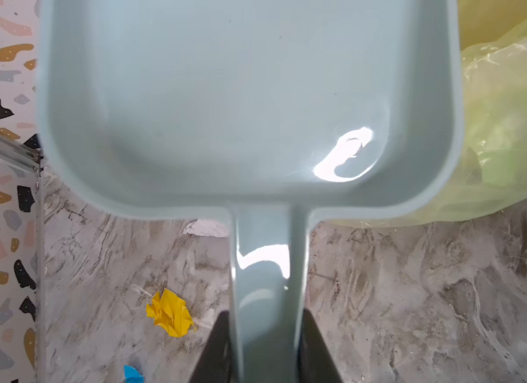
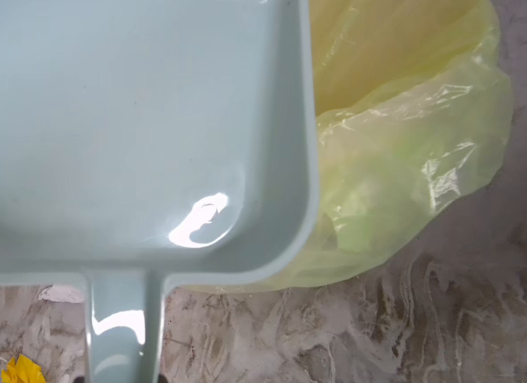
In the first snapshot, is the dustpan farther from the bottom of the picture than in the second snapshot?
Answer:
yes
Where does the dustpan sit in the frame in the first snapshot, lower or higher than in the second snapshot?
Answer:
higher
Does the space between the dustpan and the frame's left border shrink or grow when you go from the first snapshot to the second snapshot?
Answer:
shrink
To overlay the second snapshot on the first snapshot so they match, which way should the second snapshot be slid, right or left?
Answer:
right
